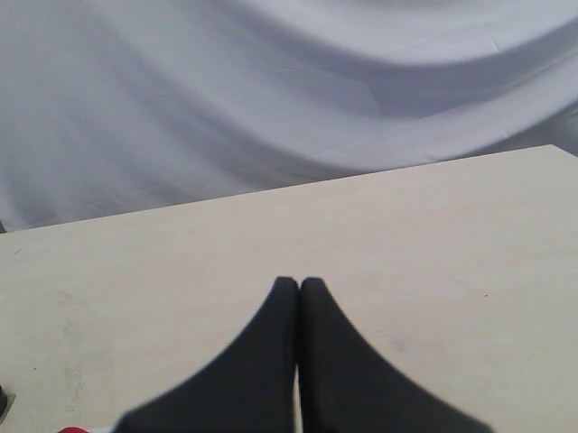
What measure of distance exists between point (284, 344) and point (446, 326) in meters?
0.352

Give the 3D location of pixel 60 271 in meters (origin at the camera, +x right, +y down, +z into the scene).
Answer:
(-0.293, 0.094, 0.580)

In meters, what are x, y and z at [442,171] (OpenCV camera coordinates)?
(0.236, -0.041, 0.683)

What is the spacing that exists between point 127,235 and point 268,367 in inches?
24.11

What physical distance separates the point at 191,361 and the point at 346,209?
0.304 metres

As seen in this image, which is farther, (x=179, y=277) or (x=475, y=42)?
(x=475, y=42)

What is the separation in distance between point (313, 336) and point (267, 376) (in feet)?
0.061

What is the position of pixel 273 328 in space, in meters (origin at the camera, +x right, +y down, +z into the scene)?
(-0.003, 0.026, 0.087)

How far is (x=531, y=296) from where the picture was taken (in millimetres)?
412

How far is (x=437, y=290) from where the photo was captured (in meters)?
0.439

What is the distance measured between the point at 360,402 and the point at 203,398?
22 mm

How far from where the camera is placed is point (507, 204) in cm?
56.8

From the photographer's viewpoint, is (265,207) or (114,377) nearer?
(114,377)

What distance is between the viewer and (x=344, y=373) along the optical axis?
7.2 cm

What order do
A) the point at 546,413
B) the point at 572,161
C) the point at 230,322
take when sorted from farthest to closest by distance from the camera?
the point at 572,161, the point at 230,322, the point at 546,413

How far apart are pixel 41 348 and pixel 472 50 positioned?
3.183 ft

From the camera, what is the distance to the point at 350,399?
0.063 metres

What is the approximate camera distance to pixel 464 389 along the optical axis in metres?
0.334

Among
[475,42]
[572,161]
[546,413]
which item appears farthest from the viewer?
[475,42]

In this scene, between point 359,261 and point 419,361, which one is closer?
point 419,361

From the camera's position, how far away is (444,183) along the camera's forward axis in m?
0.644

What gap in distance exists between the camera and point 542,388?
325 millimetres

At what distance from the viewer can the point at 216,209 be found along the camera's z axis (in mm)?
678
